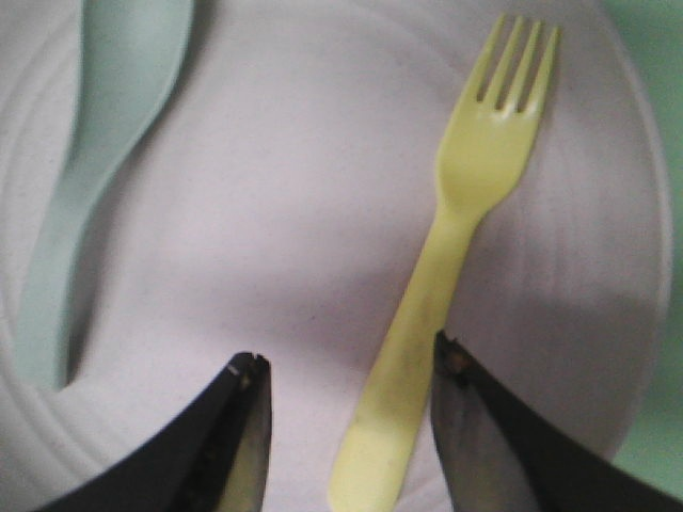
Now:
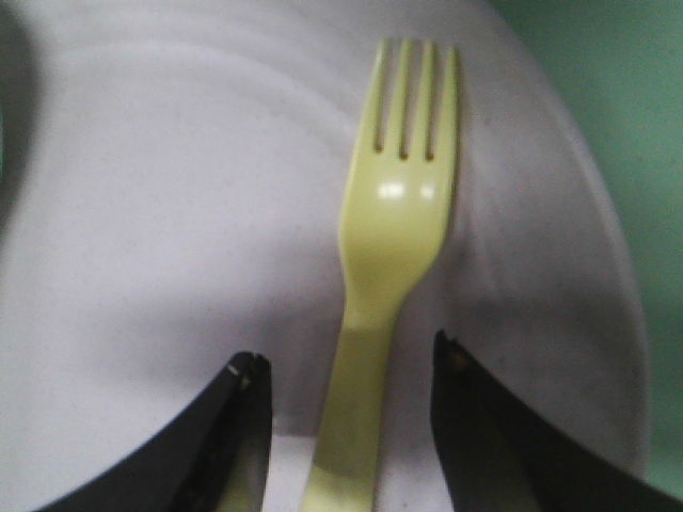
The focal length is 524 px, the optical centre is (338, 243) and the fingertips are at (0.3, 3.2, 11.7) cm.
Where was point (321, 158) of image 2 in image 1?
[431, 102]
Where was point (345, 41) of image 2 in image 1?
[469, 13]
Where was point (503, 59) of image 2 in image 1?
[595, 40]
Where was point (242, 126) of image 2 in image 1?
[371, 69]
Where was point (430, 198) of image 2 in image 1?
[514, 141]
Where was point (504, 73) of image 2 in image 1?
[594, 50]
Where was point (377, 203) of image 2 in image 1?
[470, 140]
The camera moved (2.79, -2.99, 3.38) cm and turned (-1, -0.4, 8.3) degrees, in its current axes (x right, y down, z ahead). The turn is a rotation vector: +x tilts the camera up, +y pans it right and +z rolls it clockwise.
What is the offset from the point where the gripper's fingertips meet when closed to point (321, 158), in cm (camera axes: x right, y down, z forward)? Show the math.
Match in image 1: (431, 102)
Lens distortion: small
Without the rotation = (431, 102) rotated by (1, 0.4, -8.3) degrees = (413, 80)
Parallax in x = 413 - 321 = 92 px
Pixels from centre = 413 - 338 = 75 px
Depth = (focal length * move right - pixels from centre * move ahead) / parallax = (524 * 2.79 - 75 * 3.38) / 92 = (1461.96 - 253.5) / 92 = 1208.46 / 92 = 13.1 cm
Right of the camera = (x - centre x) * depth / focal length = (321 - 338) * 13.1 / 524 = -0.4 cm
Down from the camera = (y - centre y) * depth / focal length = (158 - 243) * 13.1 / 524 = -2.1 cm
Offset = (right, down, depth) - fingertips = (-0.4, -2.1, 13.1) - (0.3, 3.2, 11.7) = (-0.7, -5.3, 1.4) cm
Is that point where the fingertips would close? no
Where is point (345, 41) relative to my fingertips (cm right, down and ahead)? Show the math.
Match in image 1: (469, 13)
Lens distortion: small
Without the rotation = (469, 13) rotated by (1, 0.4, -8.3) degrees = (438, -15)
Parallax in x = 438 - 345 = 93 px
Pixels from centre = 438 - 338 = 100 px
Depth = (focal length * move right - pixels from centre * move ahead) / parallax = (524 * 2.79 - 100 * 3.38) / 93 = (1461.96 - 338) / 93 = 1123.96 / 93 = 12.1 cm
Right of the camera = (x - centre x) * depth / focal length = (345 - 338) * 12.1 / 524 = 0.2 cm
Down from the camera = (y - centre y) * depth / focal length = (41 - 243) * 12.1 / 524 = -4.7 cm
Offset = (right, down, depth) - fingertips = (0.2, -4.7, 12.1) - (0.3, 3.2, 11.7) = (-0.1, -7.9, 0.4) cm
Is that point where the fingertips would close? no
